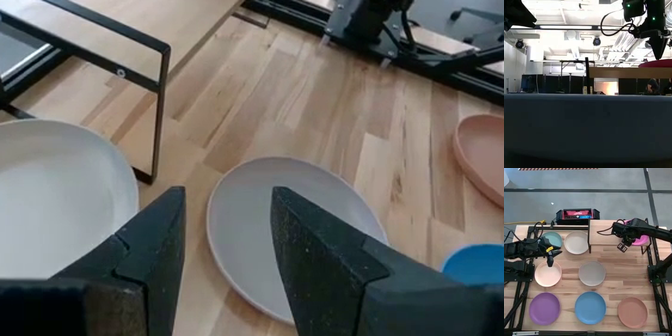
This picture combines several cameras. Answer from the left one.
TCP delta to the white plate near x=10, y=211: Left: 19.1 centimetres, down: 13.8 centimetres, forward: 22.5 centimetres.
